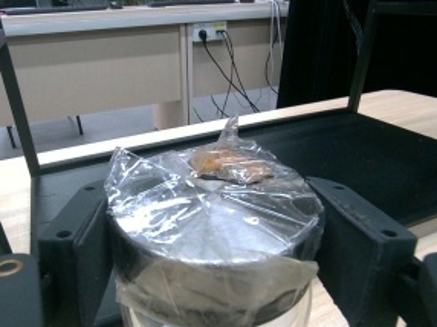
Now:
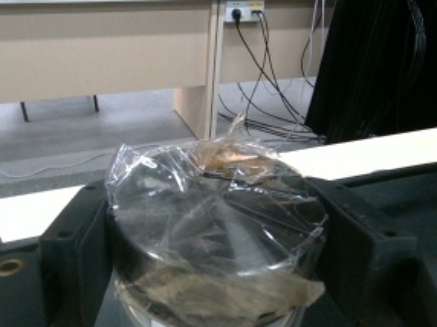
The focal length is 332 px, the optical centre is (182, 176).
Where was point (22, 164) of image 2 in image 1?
hidden
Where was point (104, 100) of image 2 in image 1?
[88, 123]
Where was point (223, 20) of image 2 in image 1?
[192, 40]
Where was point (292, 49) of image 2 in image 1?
[256, 62]
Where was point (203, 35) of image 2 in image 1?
[175, 55]
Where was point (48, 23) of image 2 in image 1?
[33, 52]
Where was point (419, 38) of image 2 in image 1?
[359, 43]
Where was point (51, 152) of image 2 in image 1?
hidden
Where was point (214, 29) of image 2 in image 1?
[184, 49]
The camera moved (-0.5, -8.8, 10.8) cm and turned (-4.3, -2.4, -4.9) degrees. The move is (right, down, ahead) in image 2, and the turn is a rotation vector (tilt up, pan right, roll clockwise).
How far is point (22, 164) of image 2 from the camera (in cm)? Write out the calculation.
Same point in image 1: hidden, so can't triangulate
Depth ~ 156.6 cm
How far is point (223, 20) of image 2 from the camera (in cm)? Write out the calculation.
Same point in image 1: (192, 40)
Lens distortion: small
Without the rotation = (192, 40) rotated by (4.3, 2.4, 4.9) degrees = (220, 12)
Disparity in y = 12 - 20 = -8 px, too small to triangulate
Depth ~ 138.7 cm
